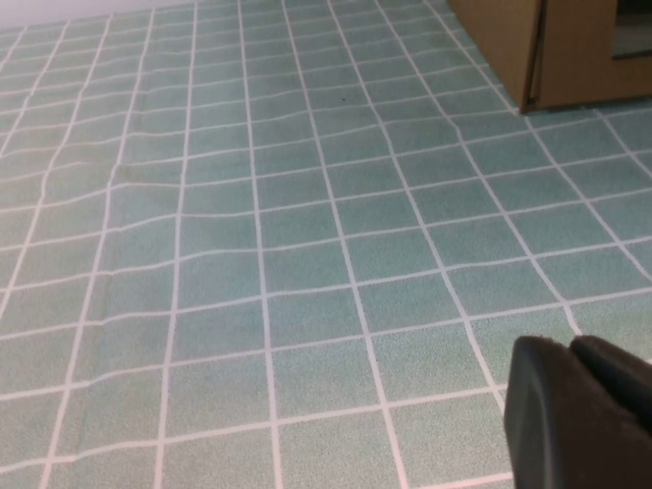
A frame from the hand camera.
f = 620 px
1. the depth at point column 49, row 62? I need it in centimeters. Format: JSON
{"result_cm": 60.4}
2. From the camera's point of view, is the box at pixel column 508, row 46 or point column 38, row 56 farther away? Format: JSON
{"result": "point column 38, row 56"}
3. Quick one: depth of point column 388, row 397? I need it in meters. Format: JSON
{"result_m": 0.270}
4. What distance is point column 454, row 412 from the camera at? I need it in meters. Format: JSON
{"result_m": 0.262}
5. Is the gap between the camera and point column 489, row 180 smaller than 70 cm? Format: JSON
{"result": true}
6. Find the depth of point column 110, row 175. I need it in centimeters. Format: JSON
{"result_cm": 43.4}
